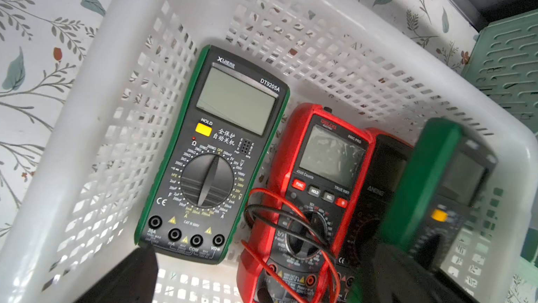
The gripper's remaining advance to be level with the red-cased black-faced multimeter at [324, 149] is 11 centimeters.
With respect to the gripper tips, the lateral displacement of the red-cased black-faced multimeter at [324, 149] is 6 centimeters right.
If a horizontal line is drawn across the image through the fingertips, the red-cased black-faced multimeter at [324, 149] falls above it.
